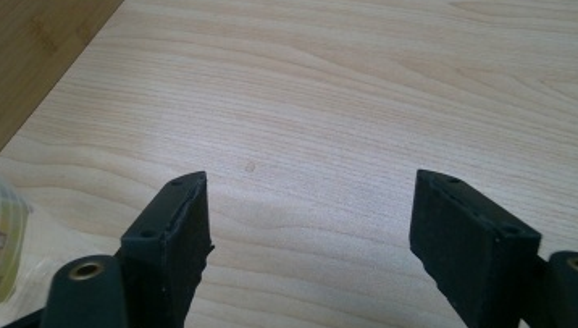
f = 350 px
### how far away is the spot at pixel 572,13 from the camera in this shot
Roughly 0.205 m.

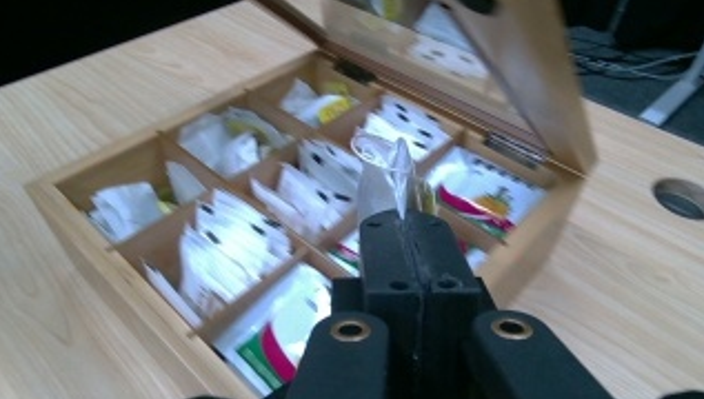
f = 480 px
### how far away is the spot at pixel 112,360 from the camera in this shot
Roughly 0.275 m.

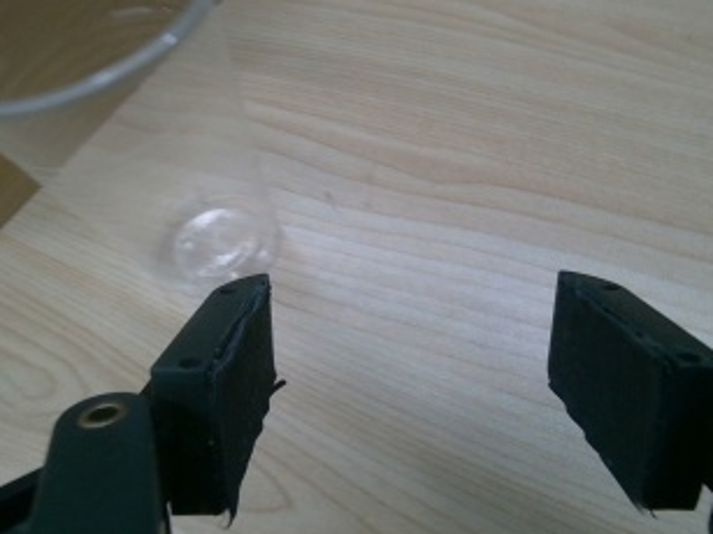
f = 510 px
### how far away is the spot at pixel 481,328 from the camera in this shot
Roughly 0.159 m.

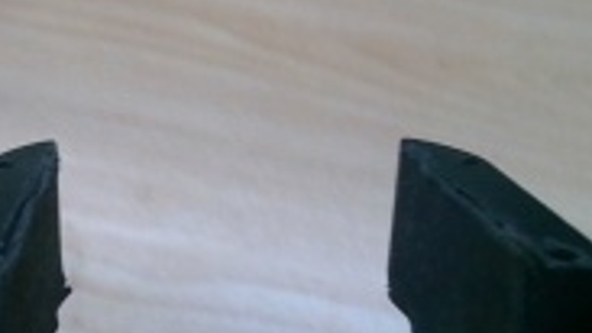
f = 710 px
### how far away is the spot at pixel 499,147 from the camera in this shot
Roughly 0.253 m.

